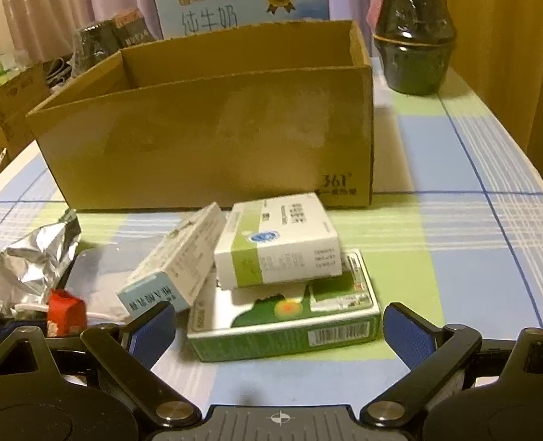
How big is the depth gap between point (441, 251) and point (360, 320)? (Unit: cm) Answer: 6.4
what's the real distance point (39, 101) to point (418, 313)
(Unit: cm) Answer: 148.7
What's the distance to point (89, 355) from the camera position? (Unit: cm) Answer: 7.6
Guess how far point (39, 101) is from the lens. (Unit: cm) Answer: 116.2
Ranking point (419, 24) and point (418, 313) by distance from the camera, which comes out farther? Answer: point (419, 24)
Estimate how far from the lens point (433, 94) is. (Unit: cm) Answer: 49.4
How far is point (441, 251) located from point (419, 24)? (Unit: cm) Answer: 33.5
